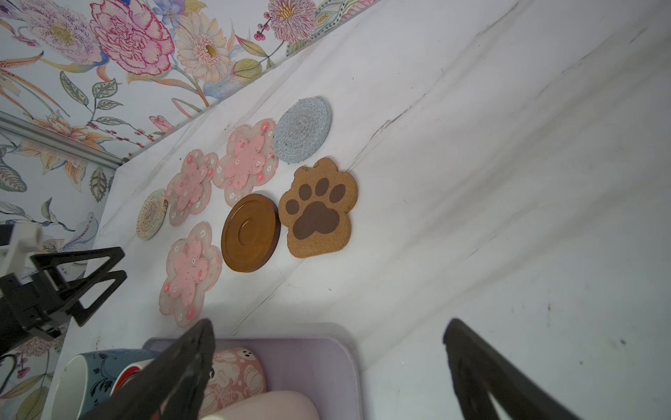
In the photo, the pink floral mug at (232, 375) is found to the left of the gripper.
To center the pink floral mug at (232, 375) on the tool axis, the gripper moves 9 cm left and 17 cm down.
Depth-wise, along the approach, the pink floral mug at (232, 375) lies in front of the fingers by 8 cm.
